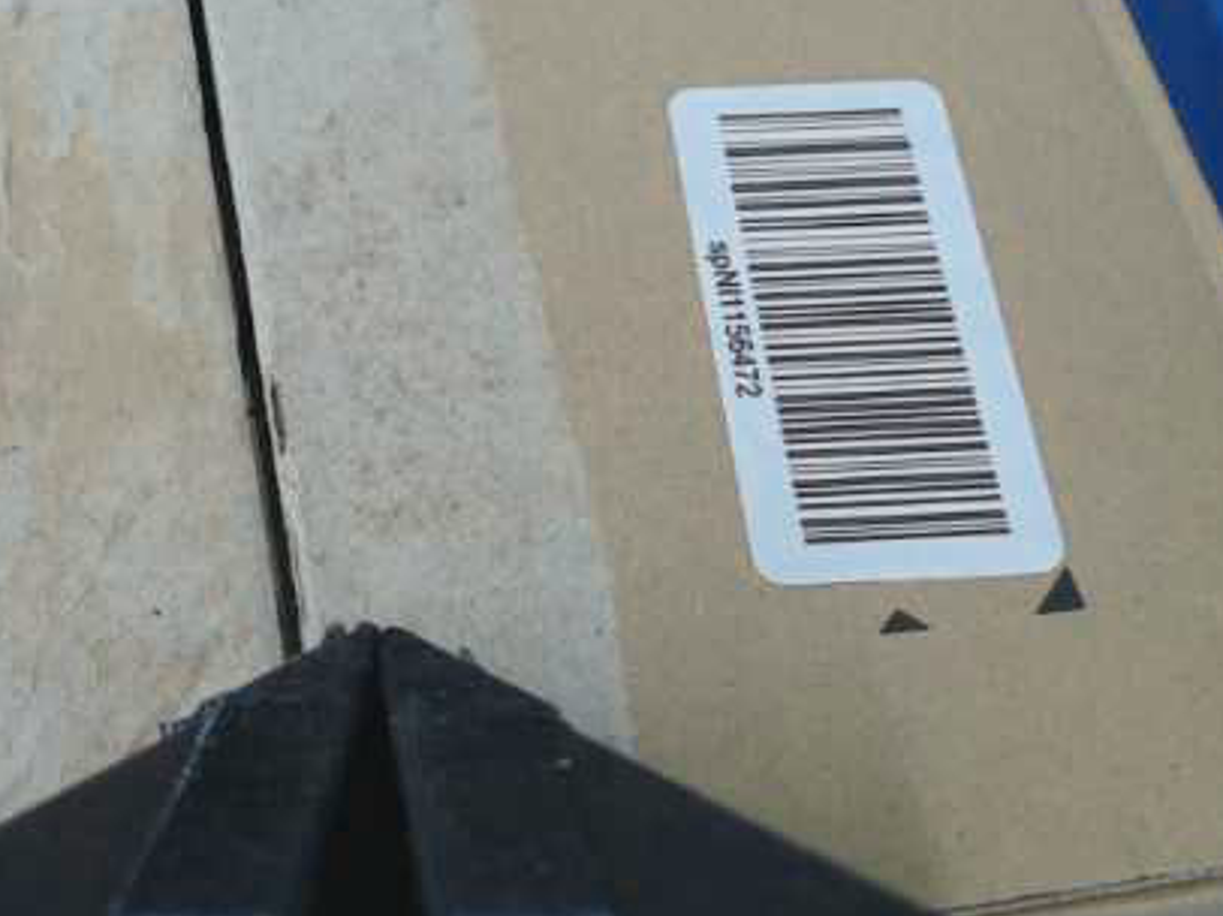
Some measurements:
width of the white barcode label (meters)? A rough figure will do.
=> about 0.03 m
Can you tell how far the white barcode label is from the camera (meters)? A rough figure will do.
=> about 0.17 m
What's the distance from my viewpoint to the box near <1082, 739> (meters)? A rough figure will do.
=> about 0.16 m
